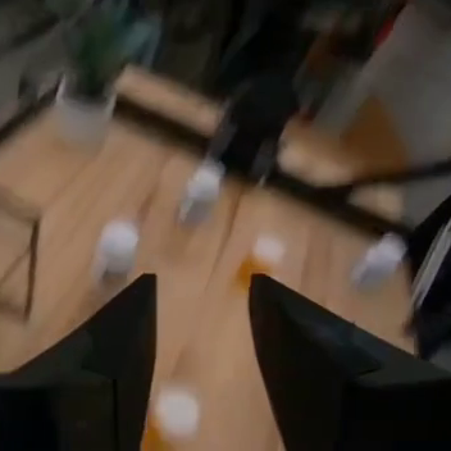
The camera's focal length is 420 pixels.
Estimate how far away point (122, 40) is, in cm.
61.5
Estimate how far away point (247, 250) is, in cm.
66.6
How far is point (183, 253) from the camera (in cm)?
62.2
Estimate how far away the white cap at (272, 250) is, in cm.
62.3
